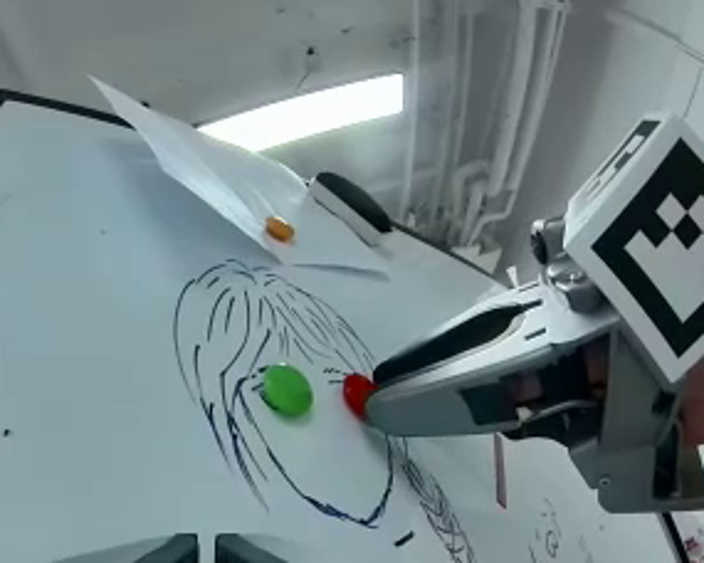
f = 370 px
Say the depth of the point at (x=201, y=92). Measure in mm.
2041 millimeters

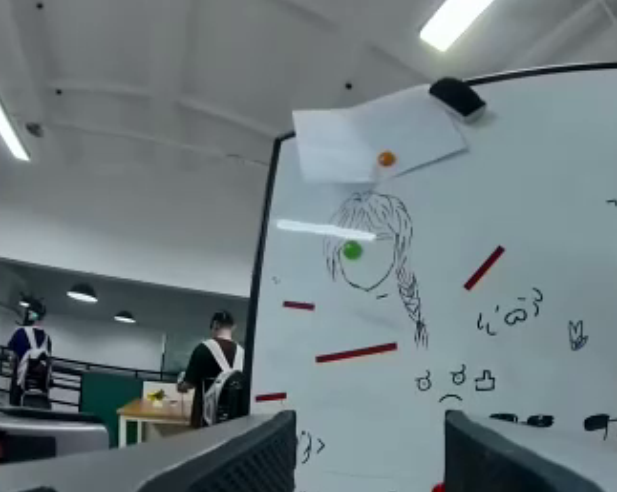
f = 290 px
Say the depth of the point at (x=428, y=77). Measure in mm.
2282 millimeters

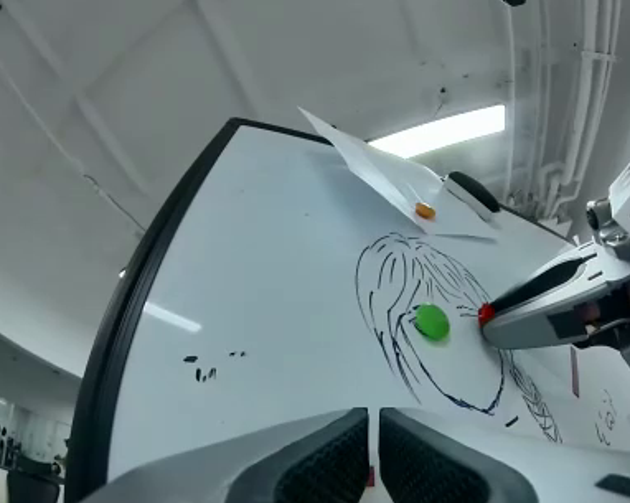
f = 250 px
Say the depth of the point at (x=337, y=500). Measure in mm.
64 millimeters

